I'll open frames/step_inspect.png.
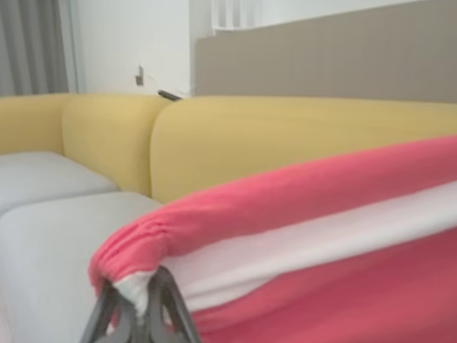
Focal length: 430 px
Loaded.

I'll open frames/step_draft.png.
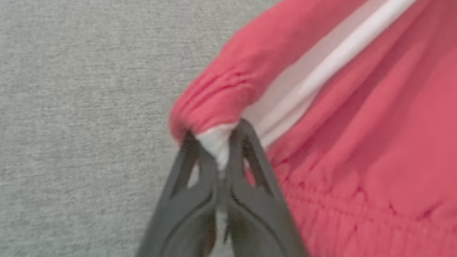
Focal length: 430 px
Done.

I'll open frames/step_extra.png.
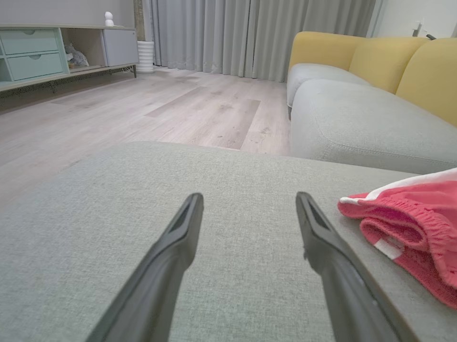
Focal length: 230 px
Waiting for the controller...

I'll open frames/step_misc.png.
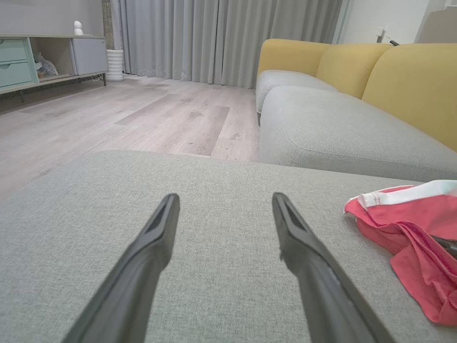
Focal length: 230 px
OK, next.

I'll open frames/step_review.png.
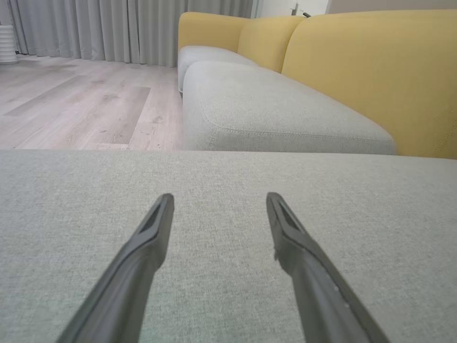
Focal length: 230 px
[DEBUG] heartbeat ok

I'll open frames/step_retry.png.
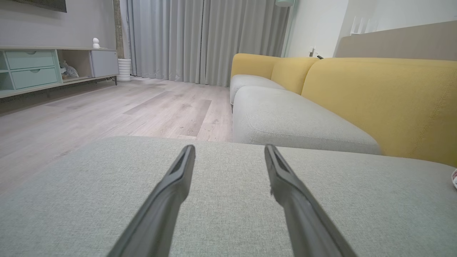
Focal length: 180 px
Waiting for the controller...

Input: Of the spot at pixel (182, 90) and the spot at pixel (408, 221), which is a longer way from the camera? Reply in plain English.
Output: It's the spot at pixel (182, 90).
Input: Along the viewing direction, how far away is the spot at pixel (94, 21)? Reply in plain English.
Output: Its depth is about 2.36 meters.
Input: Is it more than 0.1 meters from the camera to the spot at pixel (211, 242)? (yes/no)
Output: yes
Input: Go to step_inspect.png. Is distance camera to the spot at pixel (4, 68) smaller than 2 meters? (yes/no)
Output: no
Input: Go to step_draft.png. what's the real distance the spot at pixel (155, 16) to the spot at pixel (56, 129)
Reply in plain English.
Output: It comes to 0.08 meters.
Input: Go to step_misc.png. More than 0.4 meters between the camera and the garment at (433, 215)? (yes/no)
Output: no
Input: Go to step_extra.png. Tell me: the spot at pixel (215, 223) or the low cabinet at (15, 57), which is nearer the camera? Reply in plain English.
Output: The spot at pixel (215, 223), by the look of it.
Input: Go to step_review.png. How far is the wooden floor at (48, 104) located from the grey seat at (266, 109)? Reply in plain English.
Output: They're about 1.48 meters apart.
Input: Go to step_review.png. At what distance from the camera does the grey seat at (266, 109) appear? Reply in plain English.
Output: Around 0.61 meters.
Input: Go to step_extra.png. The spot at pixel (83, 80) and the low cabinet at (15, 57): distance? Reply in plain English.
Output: Around 0.99 meters, point to point.
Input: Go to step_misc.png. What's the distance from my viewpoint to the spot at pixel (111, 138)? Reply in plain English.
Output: 1.34 meters from the camera.
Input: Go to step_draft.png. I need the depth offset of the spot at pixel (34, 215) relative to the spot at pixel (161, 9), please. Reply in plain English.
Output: I'd say -0.08 meters.
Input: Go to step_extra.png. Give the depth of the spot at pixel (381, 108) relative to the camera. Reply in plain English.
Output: 0.79 meters, roughly.
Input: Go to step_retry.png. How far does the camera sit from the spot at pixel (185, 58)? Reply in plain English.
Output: Looks like 3.40 meters.
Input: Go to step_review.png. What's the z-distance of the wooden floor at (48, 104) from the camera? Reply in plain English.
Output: 1.40 meters from the camera.
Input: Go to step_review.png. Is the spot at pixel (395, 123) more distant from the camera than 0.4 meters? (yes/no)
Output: yes
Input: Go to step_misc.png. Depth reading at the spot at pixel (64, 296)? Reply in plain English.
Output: Estimated at 0.16 meters.
